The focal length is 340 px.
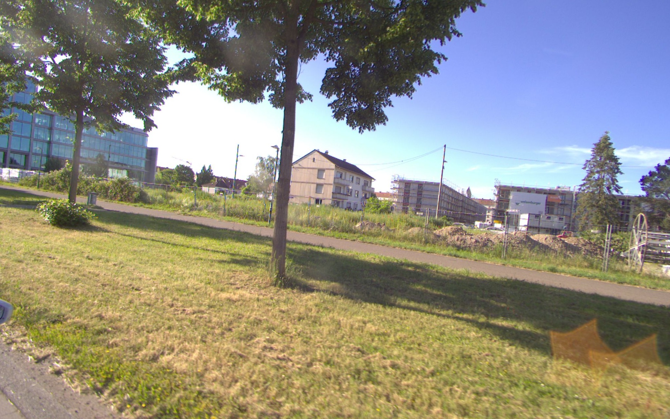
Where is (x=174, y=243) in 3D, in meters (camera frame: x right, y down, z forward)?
(-5.27, 0.76, 11.21)

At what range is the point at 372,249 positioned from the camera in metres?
14.4

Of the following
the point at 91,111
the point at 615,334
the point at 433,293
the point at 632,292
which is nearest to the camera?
the point at 615,334

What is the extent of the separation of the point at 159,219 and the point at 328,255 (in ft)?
43.6

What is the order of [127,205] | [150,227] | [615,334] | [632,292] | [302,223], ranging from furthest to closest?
1. [127,205]
2. [302,223]
3. [150,227]
4. [632,292]
5. [615,334]

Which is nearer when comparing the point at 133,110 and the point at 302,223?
the point at 133,110

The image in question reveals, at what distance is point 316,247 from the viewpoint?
12.8m

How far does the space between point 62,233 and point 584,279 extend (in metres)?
17.0

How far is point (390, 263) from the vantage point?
1043cm

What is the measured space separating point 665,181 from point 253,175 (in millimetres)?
73729

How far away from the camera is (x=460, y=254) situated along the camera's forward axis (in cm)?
1500

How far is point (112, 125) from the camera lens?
14010mm

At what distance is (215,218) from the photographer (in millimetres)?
22979

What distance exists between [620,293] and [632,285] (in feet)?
7.56

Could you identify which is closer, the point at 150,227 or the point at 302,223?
the point at 150,227

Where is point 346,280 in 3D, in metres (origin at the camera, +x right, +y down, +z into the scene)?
(0.24, 1.38, 8.08)

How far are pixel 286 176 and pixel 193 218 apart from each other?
58.1 ft

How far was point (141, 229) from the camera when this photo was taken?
13.5m

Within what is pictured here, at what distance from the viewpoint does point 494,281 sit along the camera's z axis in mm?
9240

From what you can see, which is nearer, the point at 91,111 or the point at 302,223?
the point at 91,111

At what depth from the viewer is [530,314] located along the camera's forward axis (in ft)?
20.9

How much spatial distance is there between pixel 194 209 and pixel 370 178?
186 ft

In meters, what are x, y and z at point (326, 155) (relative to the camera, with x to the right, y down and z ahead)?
(-2.17, -12.54, 71.42)
